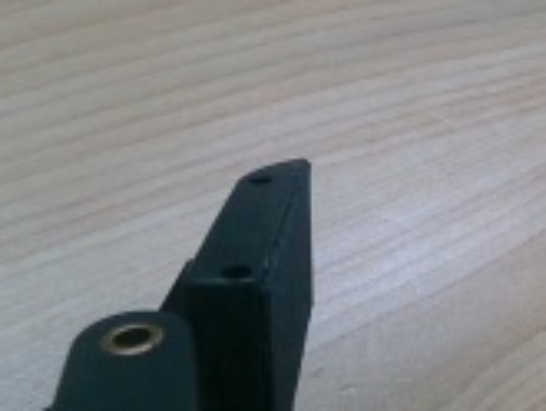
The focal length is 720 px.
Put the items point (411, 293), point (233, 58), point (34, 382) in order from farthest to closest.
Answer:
point (233, 58) > point (411, 293) > point (34, 382)

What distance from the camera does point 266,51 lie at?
202 mm

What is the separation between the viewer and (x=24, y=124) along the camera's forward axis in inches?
6.86

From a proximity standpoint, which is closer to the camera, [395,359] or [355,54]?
[395,359]

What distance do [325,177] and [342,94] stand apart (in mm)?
30

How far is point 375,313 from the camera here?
156mm

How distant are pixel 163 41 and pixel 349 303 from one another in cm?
9.0

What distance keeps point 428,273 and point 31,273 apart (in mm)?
84

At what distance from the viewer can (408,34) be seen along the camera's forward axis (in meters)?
0.217

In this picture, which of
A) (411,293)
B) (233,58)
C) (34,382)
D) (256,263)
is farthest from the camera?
(233,58)

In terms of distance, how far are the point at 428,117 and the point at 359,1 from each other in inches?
2.01

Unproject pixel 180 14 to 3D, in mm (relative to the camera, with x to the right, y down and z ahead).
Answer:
(-25, -54, 206)

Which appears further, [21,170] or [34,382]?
[21,170]

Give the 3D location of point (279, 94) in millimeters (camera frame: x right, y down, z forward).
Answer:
(2, -29, 192)

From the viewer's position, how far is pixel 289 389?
0.282 ft

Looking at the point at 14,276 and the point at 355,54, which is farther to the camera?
the point at 355,54

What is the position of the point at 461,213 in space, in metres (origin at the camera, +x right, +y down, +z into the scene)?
(0.048, 0.002, 0.176)

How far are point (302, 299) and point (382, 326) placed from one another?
0.060 meters

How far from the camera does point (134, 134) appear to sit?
177mm

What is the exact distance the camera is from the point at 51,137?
17.3 centimetres

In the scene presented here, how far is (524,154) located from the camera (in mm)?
193

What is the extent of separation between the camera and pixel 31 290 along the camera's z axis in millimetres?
149
